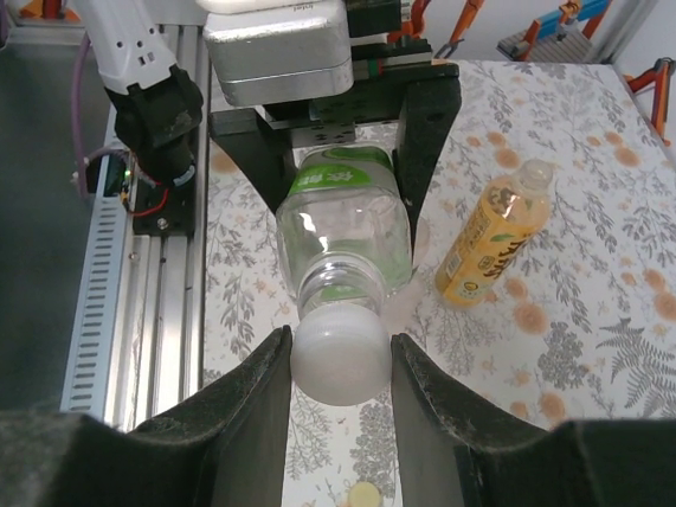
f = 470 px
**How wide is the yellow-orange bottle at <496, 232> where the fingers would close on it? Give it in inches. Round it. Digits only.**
2

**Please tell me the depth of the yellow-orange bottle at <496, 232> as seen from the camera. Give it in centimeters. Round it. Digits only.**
42

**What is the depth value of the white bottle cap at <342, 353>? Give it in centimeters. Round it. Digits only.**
14

